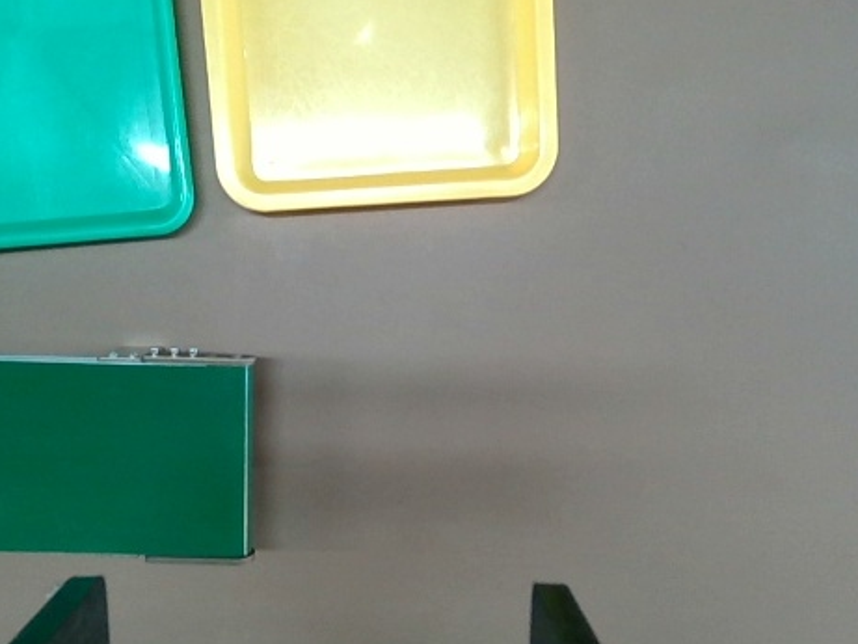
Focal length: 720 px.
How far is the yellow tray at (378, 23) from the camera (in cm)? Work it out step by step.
Physical span ≈ 26.3 cm
Opposite edges: (207, 51), (551, 39)
Span in the image = √((551 - 207)² + (51 - 39)²) = 344 px
Depth = focal length × physical span / span in the image = 720 × 26.3 / 344 = 55.0 cm
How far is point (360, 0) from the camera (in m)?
0.564
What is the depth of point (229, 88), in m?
0.556
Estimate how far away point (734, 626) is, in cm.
63.5
